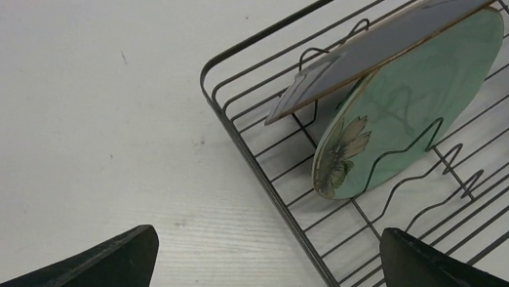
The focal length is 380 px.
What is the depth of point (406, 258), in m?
0.12
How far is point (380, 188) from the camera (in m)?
0.41
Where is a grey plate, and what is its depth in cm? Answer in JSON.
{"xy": [405, 32], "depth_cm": 25.0}
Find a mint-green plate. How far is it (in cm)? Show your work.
Pixel: (428, 84)
Edge pixels: (313, 178), (502, 31)
Size in pixels = √((502 − 313)² + (178 − 31)²) = 239 px
Real size ≈ 19.6 cm
Depth = focal length × real size / size in pixels = 380 × 19.6 / 239 = 31.2 cm
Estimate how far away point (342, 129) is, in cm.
29.1
